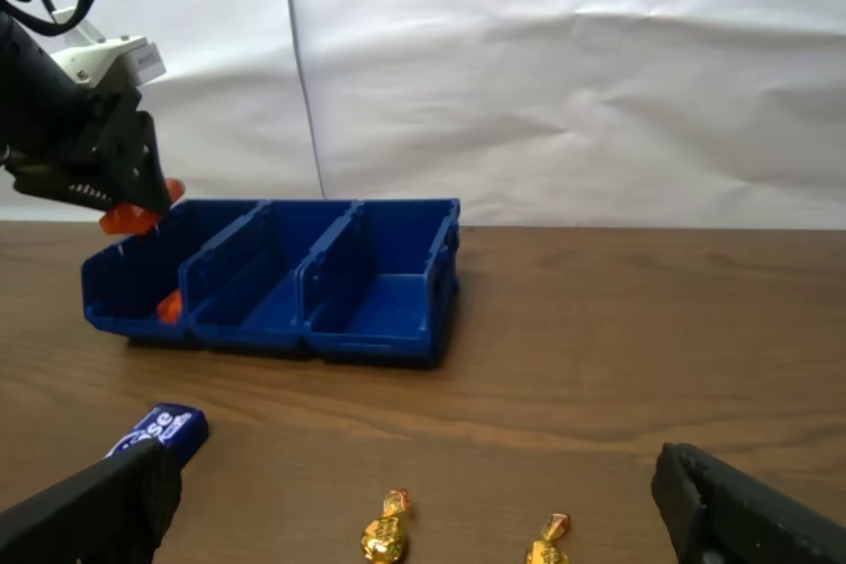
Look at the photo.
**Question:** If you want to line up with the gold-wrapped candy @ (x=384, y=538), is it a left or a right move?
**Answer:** left

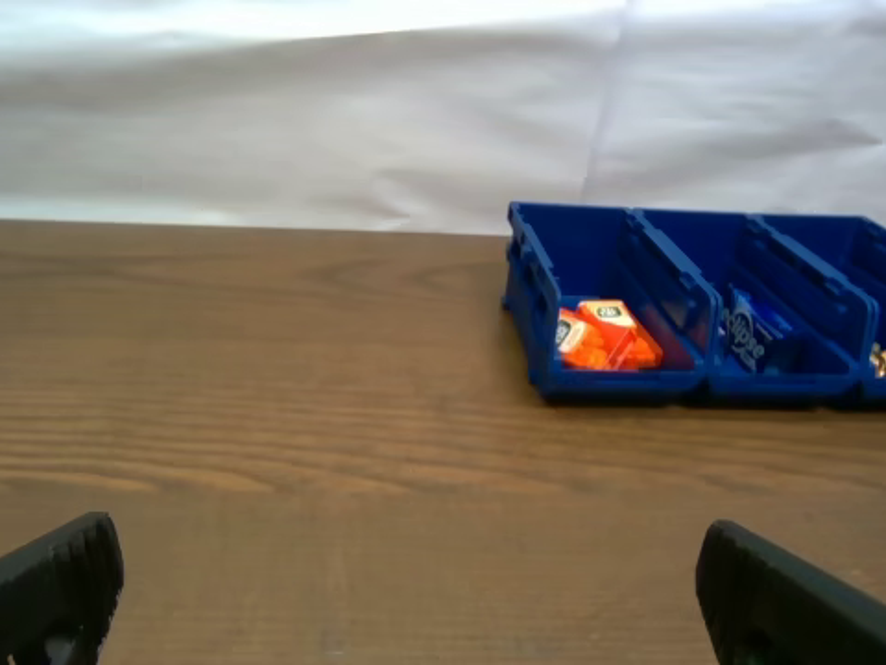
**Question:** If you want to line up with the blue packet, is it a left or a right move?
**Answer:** right

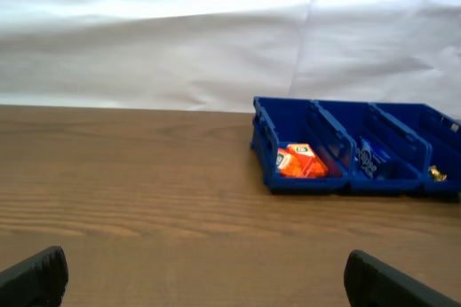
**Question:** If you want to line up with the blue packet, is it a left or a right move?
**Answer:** right

